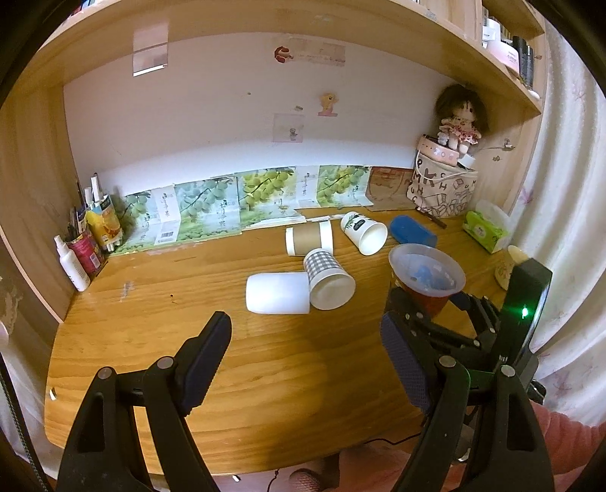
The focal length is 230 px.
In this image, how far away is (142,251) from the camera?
434 millimetres

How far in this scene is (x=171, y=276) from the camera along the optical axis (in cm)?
38.7

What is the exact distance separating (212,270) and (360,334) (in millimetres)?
280

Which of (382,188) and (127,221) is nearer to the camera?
(127,221)

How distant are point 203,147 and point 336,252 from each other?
0.371 m

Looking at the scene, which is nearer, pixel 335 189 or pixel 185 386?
pixel 185 386

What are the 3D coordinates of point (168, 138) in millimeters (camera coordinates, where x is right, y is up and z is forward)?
(-296, 251, 402)

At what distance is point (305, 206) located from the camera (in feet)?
1.973

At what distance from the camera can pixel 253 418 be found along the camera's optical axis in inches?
8.76

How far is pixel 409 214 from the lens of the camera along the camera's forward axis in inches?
24.13

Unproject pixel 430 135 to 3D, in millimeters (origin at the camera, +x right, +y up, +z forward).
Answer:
(392, 365, 575)

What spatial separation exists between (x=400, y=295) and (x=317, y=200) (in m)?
0.458

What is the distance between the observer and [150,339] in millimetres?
285

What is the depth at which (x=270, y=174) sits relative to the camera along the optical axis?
53.8 centimetres

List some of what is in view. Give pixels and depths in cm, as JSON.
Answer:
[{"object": "desk", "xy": [171, 321], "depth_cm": 31.5}, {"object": "green tissue pack", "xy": [486, 231], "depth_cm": 48.9}, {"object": "doll", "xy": [461, 129], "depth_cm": 47.3}]

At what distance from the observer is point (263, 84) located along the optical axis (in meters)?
0.393

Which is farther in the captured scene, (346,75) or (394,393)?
(346,75)

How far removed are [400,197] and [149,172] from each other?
0.714 metres
